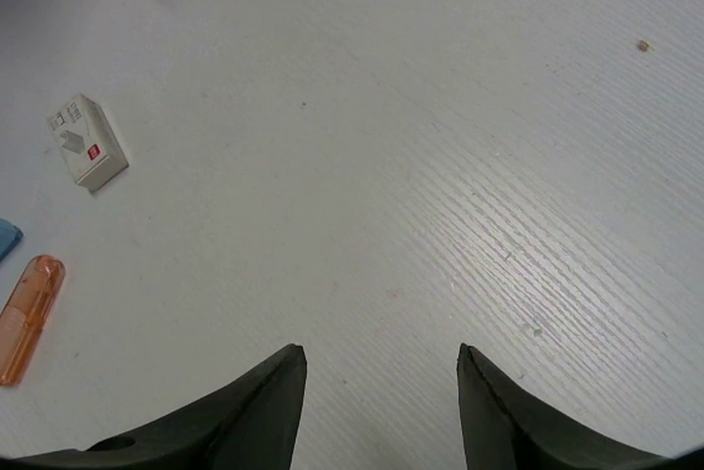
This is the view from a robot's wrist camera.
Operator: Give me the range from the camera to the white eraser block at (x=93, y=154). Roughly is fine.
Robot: around 0.30 meters
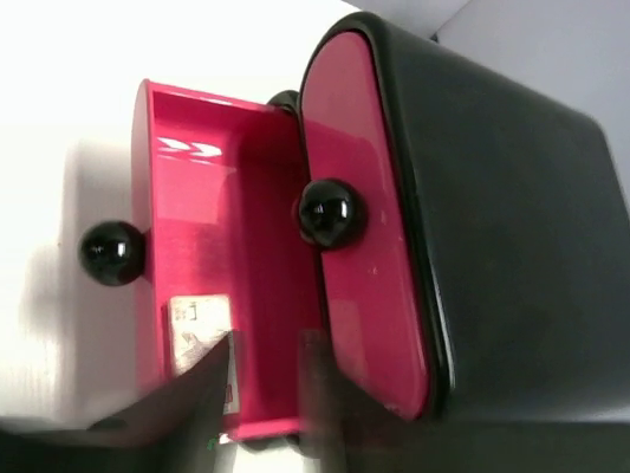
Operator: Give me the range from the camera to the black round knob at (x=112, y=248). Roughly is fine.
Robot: around 0.19 meters
